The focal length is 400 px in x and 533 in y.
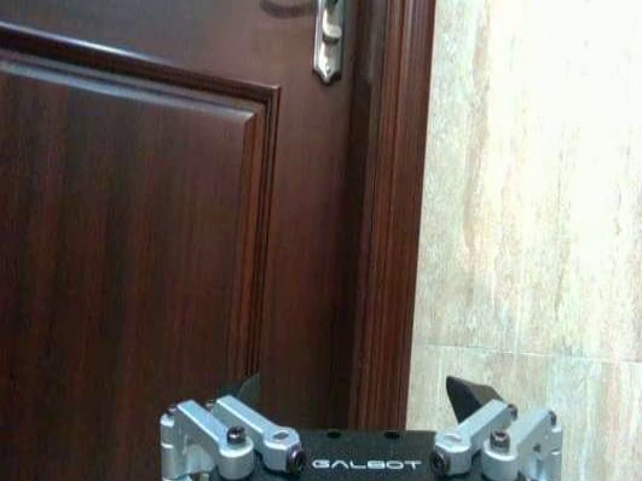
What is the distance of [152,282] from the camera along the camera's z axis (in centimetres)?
56.5

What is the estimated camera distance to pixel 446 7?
557 millimetres

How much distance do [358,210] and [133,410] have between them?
383 millimetres

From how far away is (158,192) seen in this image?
1.865 feet

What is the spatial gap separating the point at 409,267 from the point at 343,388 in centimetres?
15.6

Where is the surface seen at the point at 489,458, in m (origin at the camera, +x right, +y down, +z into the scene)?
(0.053, 0.052, 0.119)

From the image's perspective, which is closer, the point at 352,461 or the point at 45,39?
the point at 352,461

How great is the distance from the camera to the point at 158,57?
571 millimetres

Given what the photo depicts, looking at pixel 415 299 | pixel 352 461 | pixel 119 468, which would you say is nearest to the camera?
pixel 352 461

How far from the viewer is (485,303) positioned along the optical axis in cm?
55.4

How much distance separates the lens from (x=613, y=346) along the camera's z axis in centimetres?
59.7

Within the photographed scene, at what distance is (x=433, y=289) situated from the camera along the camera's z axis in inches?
21.24

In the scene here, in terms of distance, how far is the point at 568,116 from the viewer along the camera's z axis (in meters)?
0.594

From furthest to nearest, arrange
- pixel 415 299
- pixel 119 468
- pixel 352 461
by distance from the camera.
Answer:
1. pixel 119 468
2. pixel 415 299
3. pixel 352 461

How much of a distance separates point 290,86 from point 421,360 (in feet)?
1.187

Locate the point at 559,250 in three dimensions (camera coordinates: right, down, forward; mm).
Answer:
(367, 12, 582)

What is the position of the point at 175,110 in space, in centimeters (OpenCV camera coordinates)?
(-20.6, -14.0, 57.5)

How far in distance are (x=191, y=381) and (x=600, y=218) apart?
657 mm

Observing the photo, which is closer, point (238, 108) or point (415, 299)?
point (415, 299)

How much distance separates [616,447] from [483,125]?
1.442ft

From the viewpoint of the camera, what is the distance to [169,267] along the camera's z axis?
570 millimetres

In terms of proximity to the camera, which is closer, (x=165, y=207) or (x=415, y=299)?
(x=415, y=299)

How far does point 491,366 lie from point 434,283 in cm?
12.9
